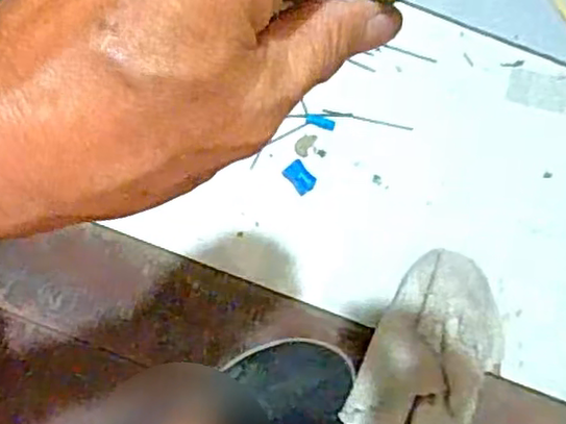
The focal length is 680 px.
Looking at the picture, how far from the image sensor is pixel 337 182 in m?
0.70

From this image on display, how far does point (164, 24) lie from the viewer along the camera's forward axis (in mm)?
140

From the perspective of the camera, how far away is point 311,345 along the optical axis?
66.3cm

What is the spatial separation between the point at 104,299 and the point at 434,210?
0.33m

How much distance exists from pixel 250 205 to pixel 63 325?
21.6 centimetres

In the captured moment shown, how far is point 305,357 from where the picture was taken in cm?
65.9

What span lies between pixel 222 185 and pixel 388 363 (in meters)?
0.22

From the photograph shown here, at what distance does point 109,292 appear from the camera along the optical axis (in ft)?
2.13

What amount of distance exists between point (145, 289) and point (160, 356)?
6.6cm

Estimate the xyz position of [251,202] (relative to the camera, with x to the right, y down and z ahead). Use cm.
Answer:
(-3.2, -0.9, 67.5)

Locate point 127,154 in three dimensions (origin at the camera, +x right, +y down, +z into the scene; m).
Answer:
(-0.034, -0.013, 0.148)

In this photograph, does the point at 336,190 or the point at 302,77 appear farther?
the point at 336,190

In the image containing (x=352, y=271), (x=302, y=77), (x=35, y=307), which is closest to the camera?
(x=302, y=77)

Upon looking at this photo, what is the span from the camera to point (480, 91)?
70.2 cm

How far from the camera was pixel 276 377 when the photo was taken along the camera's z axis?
0.65 meters

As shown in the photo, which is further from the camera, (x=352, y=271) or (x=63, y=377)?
(x=352, y=271)

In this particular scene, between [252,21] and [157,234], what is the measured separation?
1.707 feet

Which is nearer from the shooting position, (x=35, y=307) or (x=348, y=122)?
(x=35, y=307)

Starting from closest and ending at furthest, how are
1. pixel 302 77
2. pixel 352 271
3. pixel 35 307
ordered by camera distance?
pixel 302 77 → pixel 35 307 → pixel 352 271

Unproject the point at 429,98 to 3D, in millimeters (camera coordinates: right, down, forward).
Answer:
(137, -110, 707)

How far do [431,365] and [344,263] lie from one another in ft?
0.38

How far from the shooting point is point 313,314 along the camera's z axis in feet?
2.19

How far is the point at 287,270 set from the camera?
67.4 centimetres
